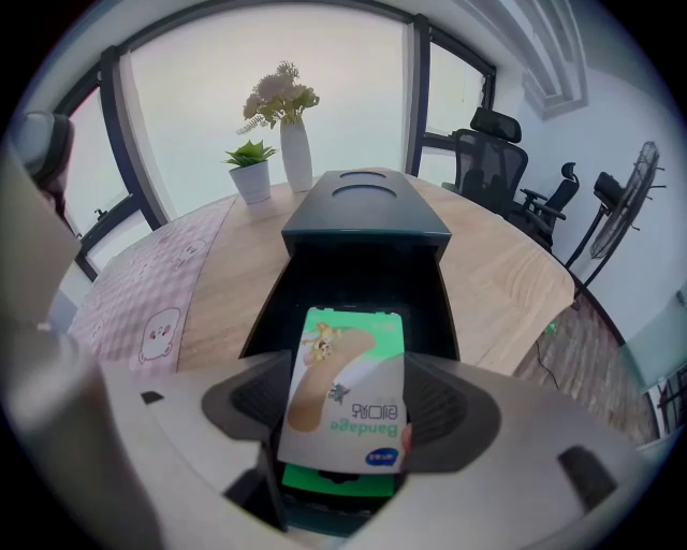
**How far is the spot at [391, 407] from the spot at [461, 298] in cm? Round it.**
14

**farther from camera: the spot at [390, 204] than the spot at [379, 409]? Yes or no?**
yes

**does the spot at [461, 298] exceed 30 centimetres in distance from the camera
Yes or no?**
no

